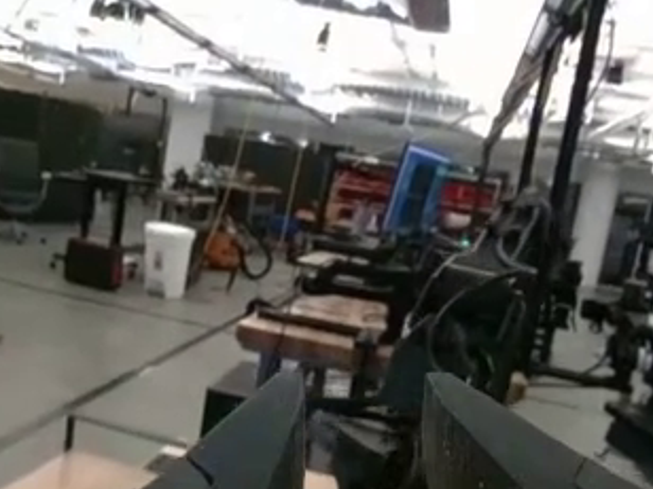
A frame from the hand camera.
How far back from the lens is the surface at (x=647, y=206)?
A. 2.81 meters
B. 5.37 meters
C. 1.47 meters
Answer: B.
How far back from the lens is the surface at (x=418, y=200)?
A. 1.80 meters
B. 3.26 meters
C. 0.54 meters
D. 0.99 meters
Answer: B.
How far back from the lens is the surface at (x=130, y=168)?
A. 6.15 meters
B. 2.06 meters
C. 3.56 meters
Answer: A.
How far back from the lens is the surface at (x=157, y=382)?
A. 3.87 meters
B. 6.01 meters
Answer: A.
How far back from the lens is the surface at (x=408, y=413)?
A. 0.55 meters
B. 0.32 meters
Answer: A.
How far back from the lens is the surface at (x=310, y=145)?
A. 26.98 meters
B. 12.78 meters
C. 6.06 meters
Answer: C.
